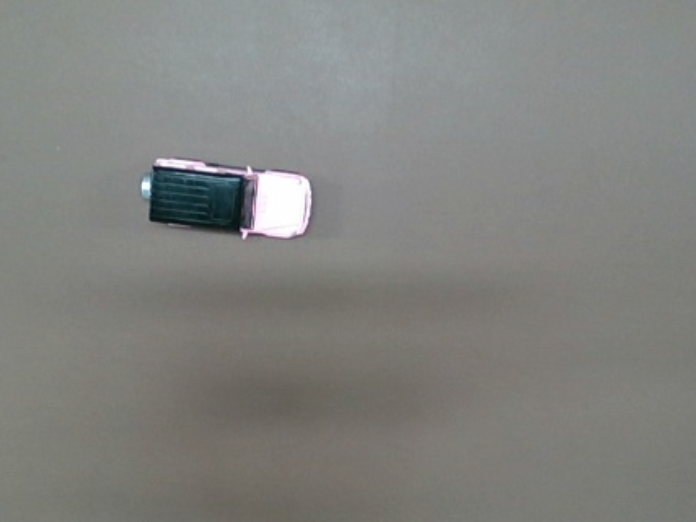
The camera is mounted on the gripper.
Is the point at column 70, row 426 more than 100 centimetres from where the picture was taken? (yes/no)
No.
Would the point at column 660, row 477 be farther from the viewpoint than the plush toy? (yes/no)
I can't answer that: there isn't a plush toy in the photo.
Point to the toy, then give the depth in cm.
column 227, row 201, 49.3 centimetres
